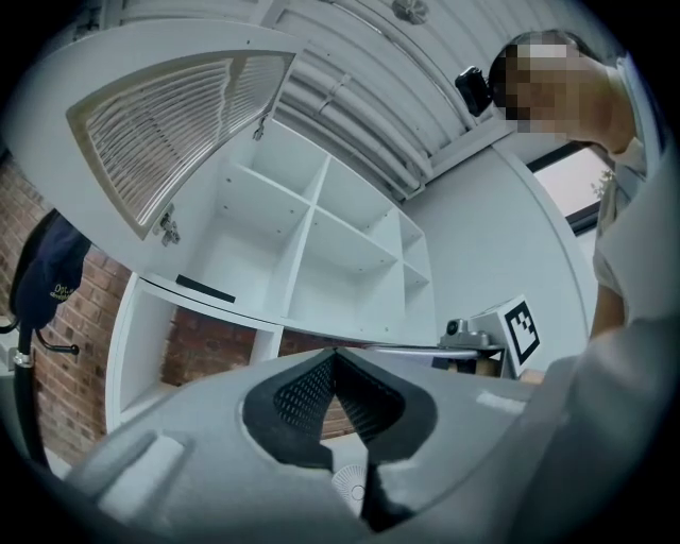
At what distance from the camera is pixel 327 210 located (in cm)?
82.3

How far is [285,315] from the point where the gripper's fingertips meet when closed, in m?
0.230

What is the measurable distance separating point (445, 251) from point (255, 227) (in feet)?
4.008

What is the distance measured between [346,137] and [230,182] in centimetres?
103.5

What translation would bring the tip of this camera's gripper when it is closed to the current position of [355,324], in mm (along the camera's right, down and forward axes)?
(65, 187, 573)

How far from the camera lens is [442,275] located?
102.9 centimetres

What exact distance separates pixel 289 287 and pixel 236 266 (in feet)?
0.942

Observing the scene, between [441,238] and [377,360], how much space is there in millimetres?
1332

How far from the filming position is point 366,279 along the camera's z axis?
2.404 feet

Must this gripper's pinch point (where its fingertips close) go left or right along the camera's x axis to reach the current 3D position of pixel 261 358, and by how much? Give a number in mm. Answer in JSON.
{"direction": "left", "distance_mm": 173}

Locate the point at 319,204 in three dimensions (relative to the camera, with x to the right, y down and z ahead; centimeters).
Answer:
(-10.1, -34.0, 79.2)

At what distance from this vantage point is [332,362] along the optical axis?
0.099 m

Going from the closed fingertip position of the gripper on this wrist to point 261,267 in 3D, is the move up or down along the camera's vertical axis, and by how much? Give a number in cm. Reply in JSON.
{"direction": "up", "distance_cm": 6.4}

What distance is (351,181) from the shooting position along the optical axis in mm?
656

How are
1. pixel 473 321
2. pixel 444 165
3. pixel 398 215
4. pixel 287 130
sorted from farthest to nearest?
1. pixel 444 165
2. pixel 398 215
3. pixel 287 130
4. pixel 473 321

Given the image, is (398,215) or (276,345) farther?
(398,215)

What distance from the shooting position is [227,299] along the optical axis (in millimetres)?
270

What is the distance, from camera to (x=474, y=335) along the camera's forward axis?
124 mm

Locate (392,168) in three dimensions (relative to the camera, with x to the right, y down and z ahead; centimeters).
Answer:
(42.4, -80.5, 110.9)

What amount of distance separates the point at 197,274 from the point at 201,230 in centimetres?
13.9

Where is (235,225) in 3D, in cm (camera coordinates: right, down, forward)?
(-37.0, -15.9, 50.6)

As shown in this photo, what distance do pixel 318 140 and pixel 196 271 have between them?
1.290 m

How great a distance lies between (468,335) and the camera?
5.23 inches

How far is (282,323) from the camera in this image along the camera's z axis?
0.974 ft

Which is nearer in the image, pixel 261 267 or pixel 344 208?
pixel 261 267

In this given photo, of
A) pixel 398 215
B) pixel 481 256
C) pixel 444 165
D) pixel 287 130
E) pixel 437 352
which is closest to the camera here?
pixel 437 352
